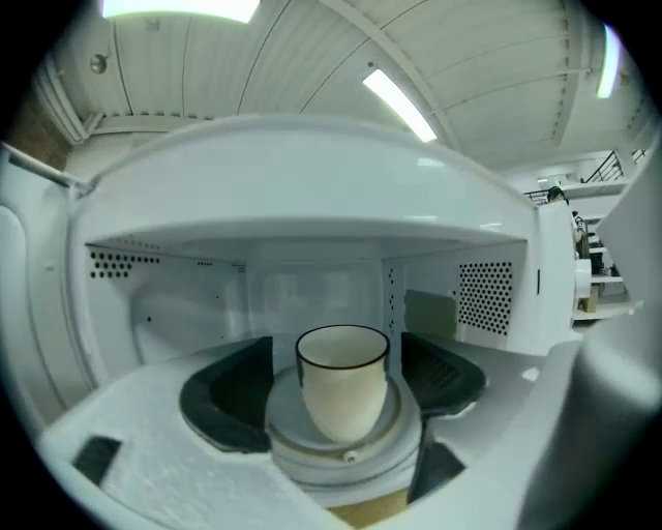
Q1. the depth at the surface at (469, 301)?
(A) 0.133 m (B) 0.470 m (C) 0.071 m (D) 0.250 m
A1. A

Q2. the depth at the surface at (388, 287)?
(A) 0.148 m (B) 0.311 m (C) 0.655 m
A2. B

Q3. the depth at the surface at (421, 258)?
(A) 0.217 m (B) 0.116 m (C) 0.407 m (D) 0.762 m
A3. A

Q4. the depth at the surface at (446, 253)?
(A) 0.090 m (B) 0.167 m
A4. B

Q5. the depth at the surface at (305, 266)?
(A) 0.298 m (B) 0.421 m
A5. A

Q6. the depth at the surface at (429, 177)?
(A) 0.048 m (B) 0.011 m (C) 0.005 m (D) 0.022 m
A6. A

